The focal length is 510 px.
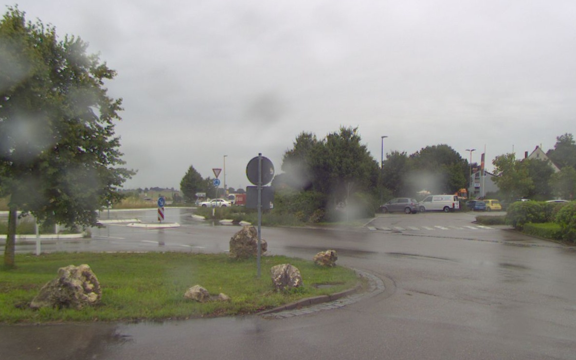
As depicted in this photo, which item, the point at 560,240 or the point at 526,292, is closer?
the point at 526,292

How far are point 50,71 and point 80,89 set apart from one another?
1206mm

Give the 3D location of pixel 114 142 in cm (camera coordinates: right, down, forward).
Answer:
(-417, -86, 1215)

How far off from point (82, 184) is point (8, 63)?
10.4 feet

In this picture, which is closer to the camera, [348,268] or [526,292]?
[526,292]

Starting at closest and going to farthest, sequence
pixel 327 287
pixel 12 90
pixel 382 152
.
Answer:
pixel 327 287, pixel 12 90, pixel 382 152

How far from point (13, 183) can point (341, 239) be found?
12.4m

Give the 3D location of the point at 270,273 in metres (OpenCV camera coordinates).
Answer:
(-0.28, 1.47, 8.25)

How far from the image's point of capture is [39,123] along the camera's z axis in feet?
34.5

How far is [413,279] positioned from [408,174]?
168ft

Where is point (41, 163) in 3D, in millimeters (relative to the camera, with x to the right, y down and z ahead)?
(-5214, -337, 10599)

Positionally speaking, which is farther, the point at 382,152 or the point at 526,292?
the point at 382,152

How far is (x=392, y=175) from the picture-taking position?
2358 inches

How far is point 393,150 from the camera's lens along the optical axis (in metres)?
61.0

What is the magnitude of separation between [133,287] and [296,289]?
2690 mm

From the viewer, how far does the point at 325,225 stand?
29.8m

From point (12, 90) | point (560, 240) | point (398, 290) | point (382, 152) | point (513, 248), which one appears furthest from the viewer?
point (382, 152)

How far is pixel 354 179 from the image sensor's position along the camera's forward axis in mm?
34704

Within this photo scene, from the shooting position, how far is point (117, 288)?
7803mm

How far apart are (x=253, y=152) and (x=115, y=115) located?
4.09 metres

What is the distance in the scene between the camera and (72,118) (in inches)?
466

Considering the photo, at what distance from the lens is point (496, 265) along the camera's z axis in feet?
40.7

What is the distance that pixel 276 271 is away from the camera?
8257mm
